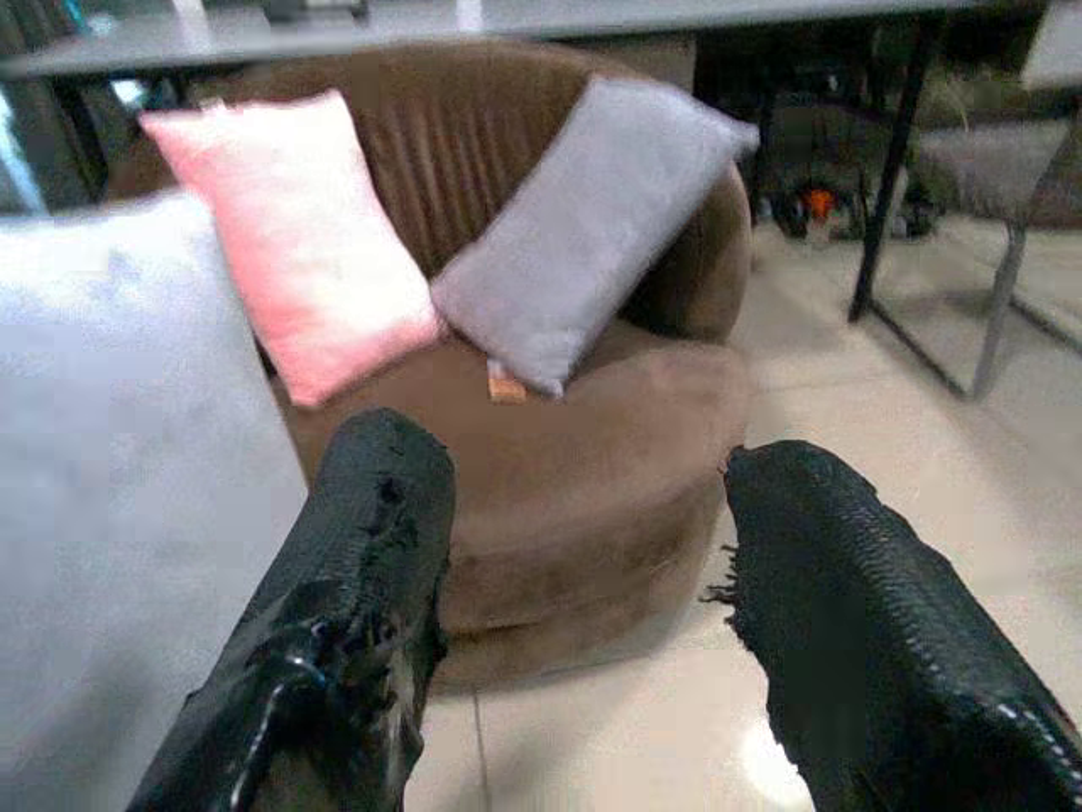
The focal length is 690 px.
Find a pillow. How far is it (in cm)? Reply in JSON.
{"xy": [636, 156], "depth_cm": 82.4}
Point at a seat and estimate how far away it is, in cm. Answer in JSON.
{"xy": [592, 494], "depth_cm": 74.1}
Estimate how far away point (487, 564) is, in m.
0.709
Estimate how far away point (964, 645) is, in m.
0.060
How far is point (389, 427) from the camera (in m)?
0.086
